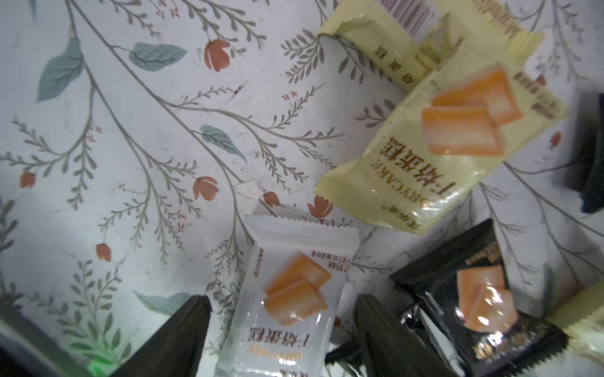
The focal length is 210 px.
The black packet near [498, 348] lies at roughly 102 millimetres from the camera.
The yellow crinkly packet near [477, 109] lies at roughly 72 millimetres from the camera.
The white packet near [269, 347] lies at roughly 95 millimetres from the camera.
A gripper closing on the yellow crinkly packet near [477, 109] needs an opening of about 38 millimetres.
